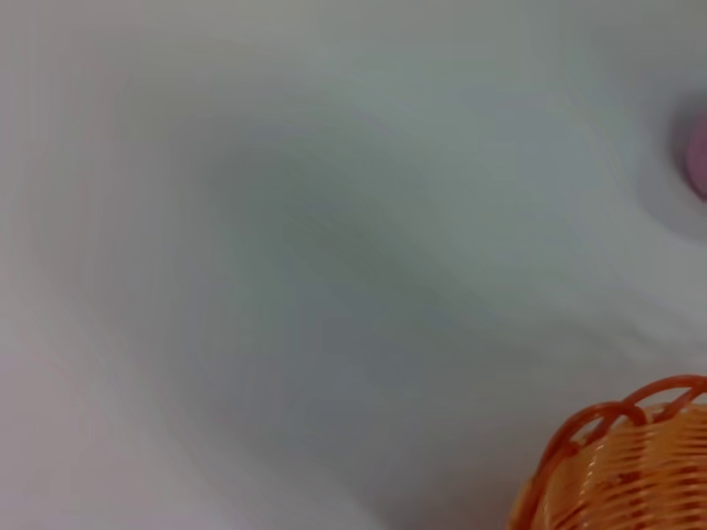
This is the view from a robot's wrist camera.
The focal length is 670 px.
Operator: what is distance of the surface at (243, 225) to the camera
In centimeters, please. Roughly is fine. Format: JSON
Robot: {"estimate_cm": 29}
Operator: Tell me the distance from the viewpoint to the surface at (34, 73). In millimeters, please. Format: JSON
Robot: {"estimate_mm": 313}
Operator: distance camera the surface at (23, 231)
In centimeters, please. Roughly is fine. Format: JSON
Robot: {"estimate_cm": 28}
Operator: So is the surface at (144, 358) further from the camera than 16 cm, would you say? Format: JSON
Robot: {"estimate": true}
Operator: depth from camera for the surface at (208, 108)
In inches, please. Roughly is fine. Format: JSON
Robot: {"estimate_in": 13}
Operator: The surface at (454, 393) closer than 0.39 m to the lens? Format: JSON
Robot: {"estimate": true}
